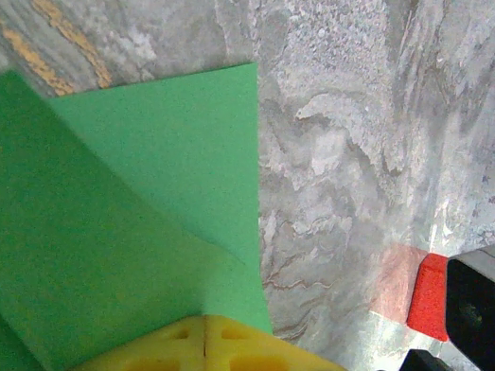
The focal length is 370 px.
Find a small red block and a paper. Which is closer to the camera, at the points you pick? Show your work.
Small red block: pixel (429, 296), depth ≈ 29.3 cm
Paper: pixel (79, 216), depth ≈ 6.0 cm
Compare the depths: 6.0 < 29.3
Closer to the camera: paper
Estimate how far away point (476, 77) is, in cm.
28.1
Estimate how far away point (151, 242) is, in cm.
7.2
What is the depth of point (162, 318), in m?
0.080
